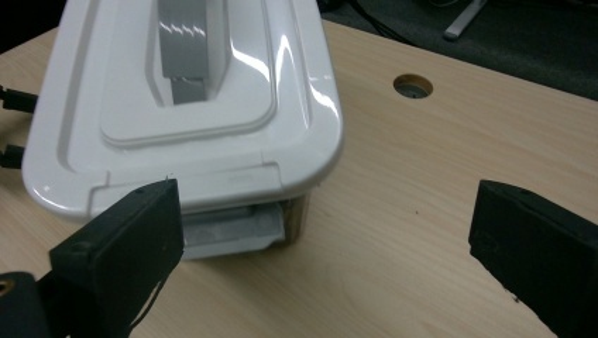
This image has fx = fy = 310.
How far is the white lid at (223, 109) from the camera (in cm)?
17.5
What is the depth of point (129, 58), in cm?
18.8
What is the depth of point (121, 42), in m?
0.194
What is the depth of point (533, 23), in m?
1.625
